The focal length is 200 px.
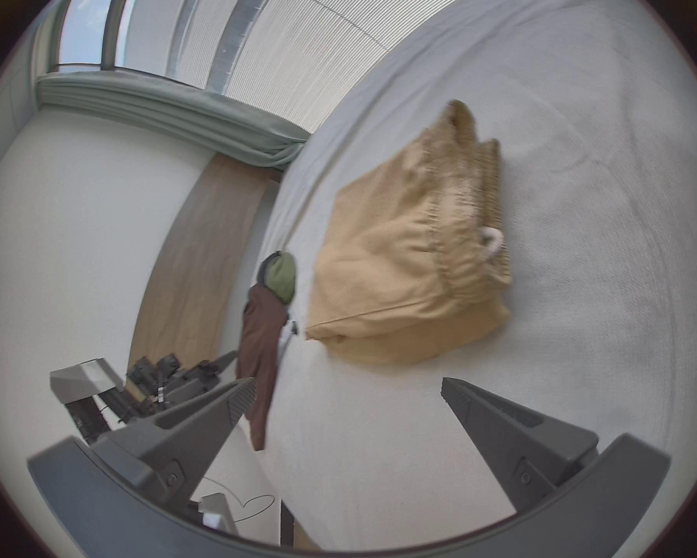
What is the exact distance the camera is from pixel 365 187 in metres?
0.261

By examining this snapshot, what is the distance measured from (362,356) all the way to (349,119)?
66.8 centimetres

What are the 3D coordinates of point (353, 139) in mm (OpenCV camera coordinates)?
(12, -334, 424)

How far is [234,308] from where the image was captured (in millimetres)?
876

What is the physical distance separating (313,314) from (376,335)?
88 mm

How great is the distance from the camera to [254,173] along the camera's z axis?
43.48 inches

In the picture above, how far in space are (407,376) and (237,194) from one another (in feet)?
4.071

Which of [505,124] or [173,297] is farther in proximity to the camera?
[173,297]

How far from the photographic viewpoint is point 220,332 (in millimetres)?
796

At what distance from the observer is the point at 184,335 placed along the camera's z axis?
2.301 ft

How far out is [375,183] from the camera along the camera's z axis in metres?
0.238

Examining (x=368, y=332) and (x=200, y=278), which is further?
(x=200, y=278)

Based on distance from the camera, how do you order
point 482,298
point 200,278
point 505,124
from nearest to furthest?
point 482,298 < point 505,124 < point 200,278

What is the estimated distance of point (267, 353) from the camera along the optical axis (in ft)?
1.344

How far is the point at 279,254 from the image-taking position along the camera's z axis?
1.770 ft

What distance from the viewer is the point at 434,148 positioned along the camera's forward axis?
0.135m

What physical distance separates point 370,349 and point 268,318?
0.331 m

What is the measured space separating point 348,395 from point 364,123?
53.9cm

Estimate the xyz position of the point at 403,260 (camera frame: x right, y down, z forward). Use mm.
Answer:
(37, -13, 133)

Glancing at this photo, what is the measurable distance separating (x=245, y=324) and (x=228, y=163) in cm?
106.0

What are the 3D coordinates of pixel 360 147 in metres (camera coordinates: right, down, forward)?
(0.026, -0.278, 0.378)

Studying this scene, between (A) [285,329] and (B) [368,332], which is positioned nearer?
(B) [368,332]

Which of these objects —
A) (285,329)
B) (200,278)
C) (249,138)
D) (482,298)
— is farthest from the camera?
(249,138)
